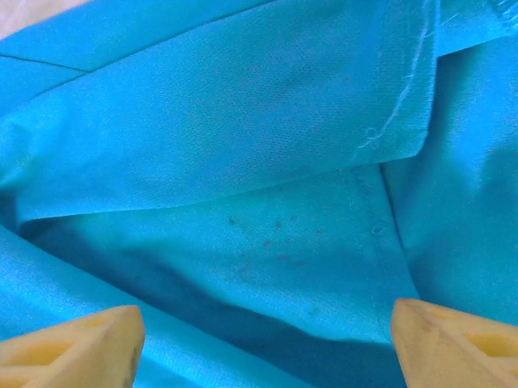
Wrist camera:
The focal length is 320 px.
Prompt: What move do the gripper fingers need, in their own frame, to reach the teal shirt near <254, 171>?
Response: 5mm left, then 18mm up, then 73mm forward

